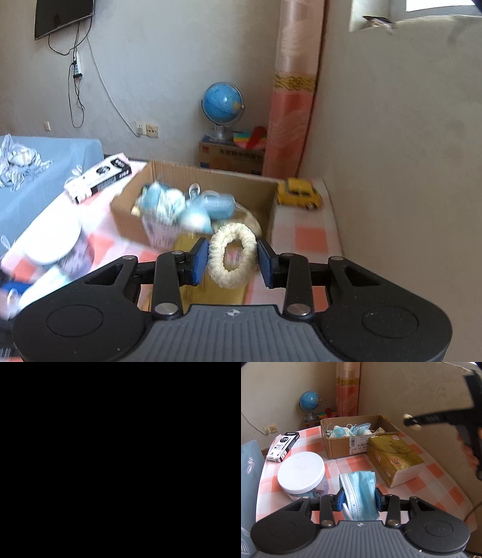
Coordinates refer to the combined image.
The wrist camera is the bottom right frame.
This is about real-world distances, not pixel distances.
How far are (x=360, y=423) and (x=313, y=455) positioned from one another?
9.86 inches

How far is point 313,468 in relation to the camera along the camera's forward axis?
0.191m

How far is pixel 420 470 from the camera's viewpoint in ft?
0.848

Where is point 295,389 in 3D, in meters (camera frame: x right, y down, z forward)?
(-0.648, -0.742, 0.808)

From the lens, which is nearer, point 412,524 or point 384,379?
point 412,524

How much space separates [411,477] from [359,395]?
2.607ft

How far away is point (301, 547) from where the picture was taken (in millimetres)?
36

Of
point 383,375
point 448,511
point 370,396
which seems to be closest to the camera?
point 448,511

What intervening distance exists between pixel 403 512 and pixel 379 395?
2.042ft

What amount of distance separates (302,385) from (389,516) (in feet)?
4.134

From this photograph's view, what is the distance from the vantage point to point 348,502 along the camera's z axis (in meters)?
0.121

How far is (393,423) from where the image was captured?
0.533m

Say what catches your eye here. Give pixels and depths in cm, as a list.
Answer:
- cardboard box (339, 446): 28.3 cm
- folded blue face mask (359, 491): 13.0 cm
- checked counter (436, 483): 26.9 cm

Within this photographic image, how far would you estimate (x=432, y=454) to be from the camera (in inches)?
14.39

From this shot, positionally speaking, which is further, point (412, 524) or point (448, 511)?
point (448, 511)

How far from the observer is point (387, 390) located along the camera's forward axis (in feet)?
1.610

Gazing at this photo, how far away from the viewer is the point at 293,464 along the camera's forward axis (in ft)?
0.632

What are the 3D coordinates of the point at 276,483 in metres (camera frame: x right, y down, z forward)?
(-0.218, 0.054, 0.231)
